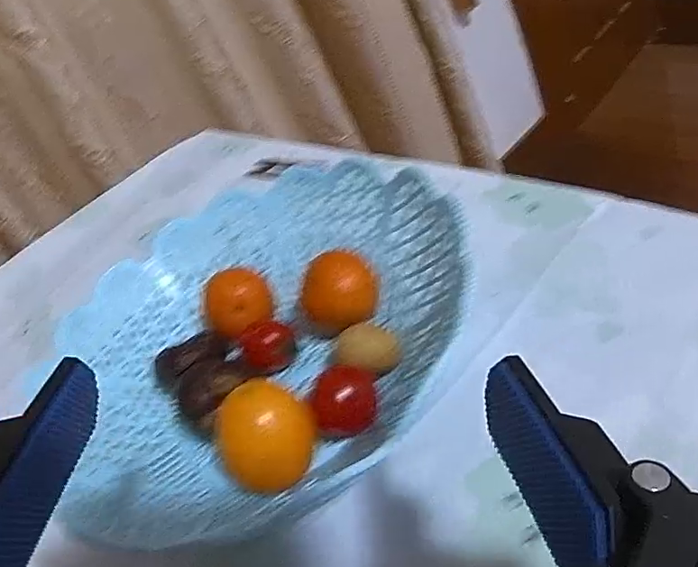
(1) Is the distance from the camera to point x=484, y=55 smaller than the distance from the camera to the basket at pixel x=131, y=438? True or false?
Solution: False.
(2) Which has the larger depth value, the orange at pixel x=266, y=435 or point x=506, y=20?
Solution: Point x=506, y=20.
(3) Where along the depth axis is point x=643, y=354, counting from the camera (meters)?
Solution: About 0.189 m.
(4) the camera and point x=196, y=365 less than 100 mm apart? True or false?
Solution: False.
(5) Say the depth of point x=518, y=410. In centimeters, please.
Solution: About 9.9 cm.
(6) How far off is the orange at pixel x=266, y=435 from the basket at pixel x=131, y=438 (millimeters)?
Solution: About 97 mm.
